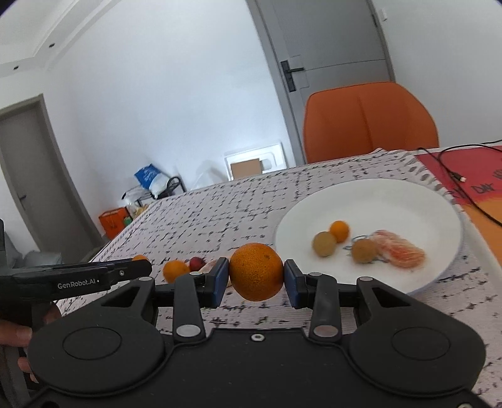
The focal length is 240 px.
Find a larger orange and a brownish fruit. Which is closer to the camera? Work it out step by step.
Larger orange: at (255, 269), depth ≈ 12.4 cm
Brownish fruit: at (323, 243), depth ≈ 24.1 cm
Compare the depths: 12.4 < 24.1
Answer: larger orange
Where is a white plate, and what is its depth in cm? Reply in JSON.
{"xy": [407, 208], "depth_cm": 24.8}
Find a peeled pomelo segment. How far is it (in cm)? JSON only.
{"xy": [392, 247], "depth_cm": 19.7}
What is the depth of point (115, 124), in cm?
186.0
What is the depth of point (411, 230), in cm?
22.6
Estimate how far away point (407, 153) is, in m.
0.412
